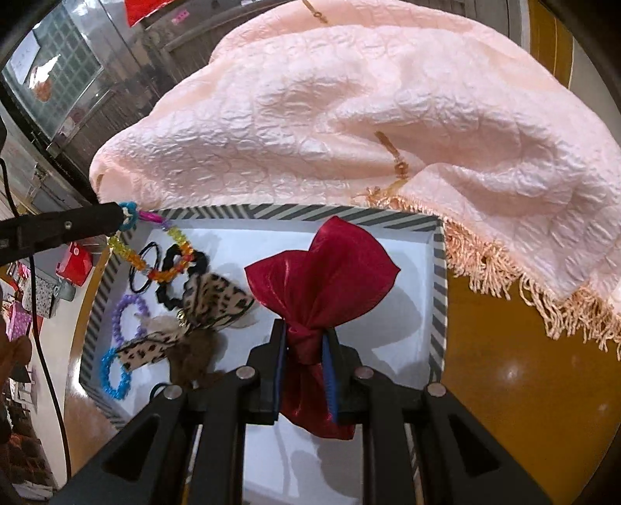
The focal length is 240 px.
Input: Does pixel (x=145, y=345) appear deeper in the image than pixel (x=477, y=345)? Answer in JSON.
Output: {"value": true}
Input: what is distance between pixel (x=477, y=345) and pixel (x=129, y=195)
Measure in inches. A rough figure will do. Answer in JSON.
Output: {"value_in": 16}
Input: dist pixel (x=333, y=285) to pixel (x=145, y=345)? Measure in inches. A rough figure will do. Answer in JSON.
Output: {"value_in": 7}
